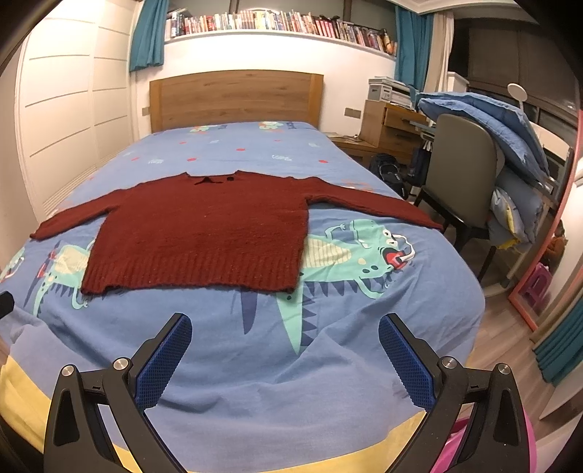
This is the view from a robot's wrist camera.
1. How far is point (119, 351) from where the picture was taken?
Somewhere near 22.7 cm.
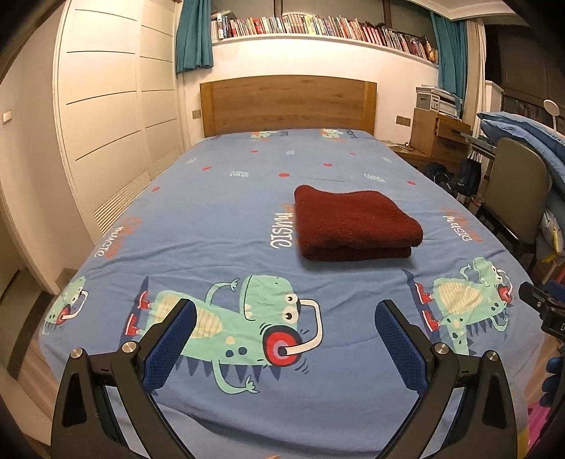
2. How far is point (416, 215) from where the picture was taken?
Somewhere near 59.1 cm.
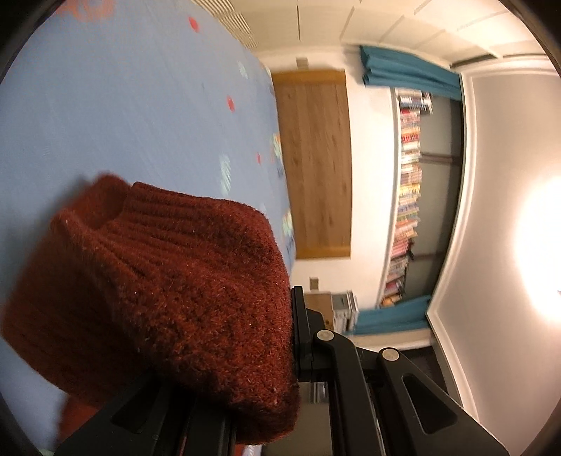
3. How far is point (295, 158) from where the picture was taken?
Somewhere near 150.2 cm.
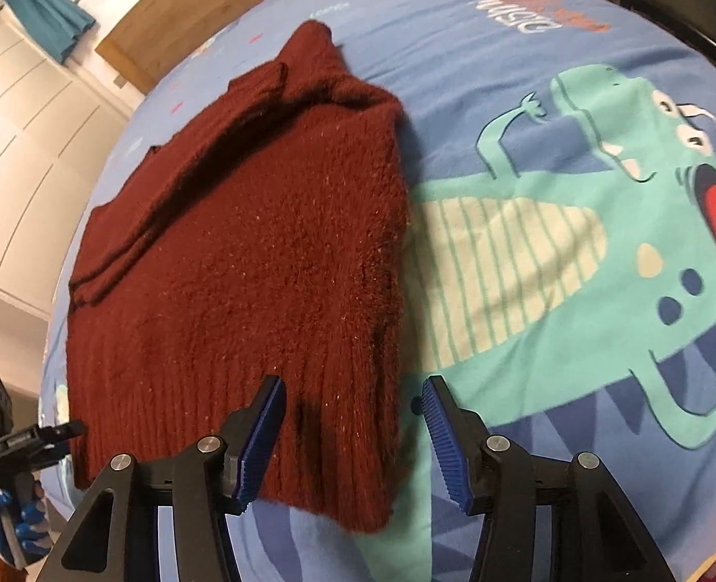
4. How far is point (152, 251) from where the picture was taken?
Somewhere near 24.7 cm.
